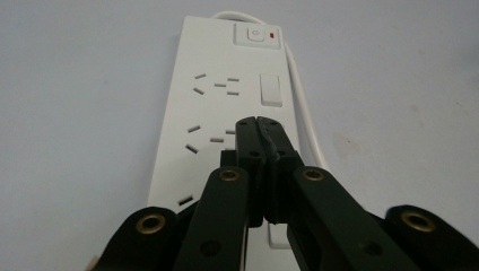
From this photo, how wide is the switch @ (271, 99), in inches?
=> The switch @ (271, 99) is roughly 0.5 inches across.
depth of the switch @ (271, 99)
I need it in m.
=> From the lens, the switch @ (271, 99) is about 0.166 metres away.
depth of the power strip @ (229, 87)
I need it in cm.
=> Along the camera's viewing axis, the power strip @ (229, 87) is 17.1 centimetres out.
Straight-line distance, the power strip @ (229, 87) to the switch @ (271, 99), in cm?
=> Going straight from the power strip @ (229, 87) to the switch @ (271, 99) covers 3.0 centimetres.
